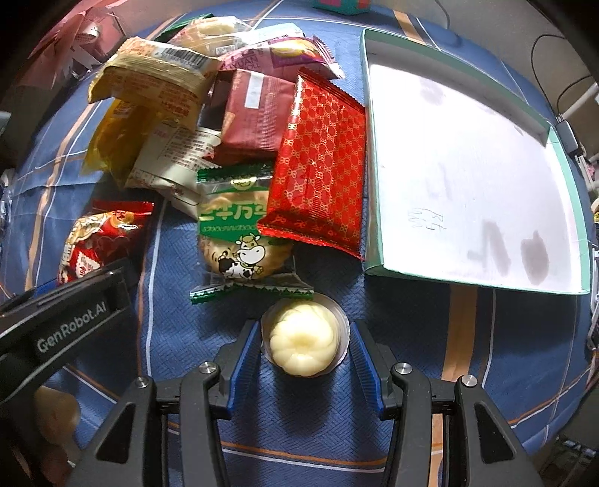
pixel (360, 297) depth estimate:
4 in.
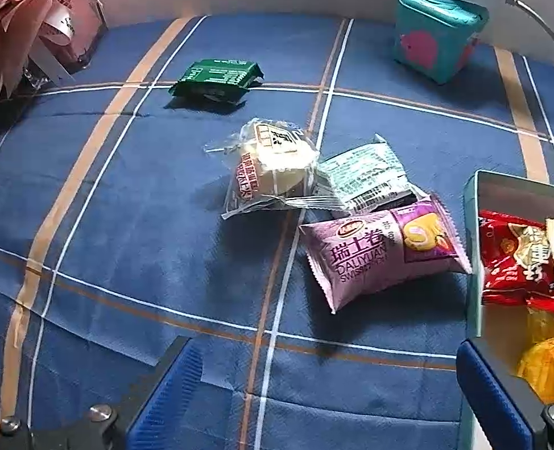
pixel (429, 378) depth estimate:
8 in.
